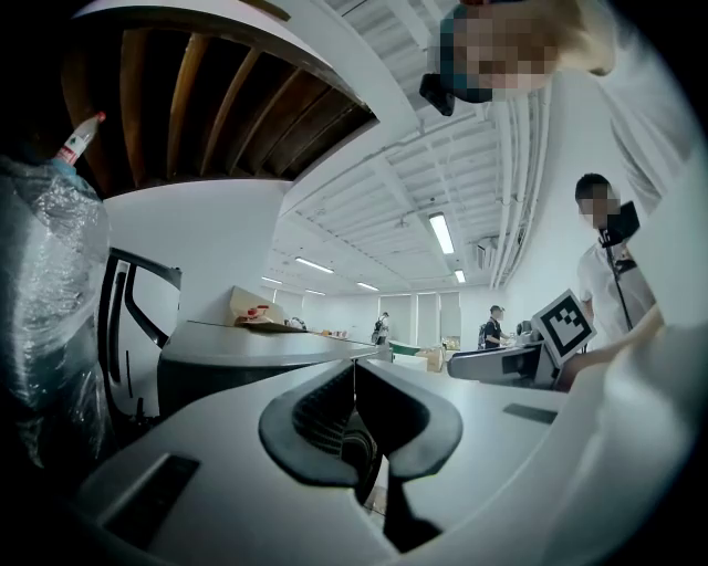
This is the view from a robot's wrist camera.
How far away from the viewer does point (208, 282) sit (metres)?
1.17 meters
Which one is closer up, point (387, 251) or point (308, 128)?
point (308, 128)
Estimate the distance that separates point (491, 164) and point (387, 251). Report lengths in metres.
2.60 meters
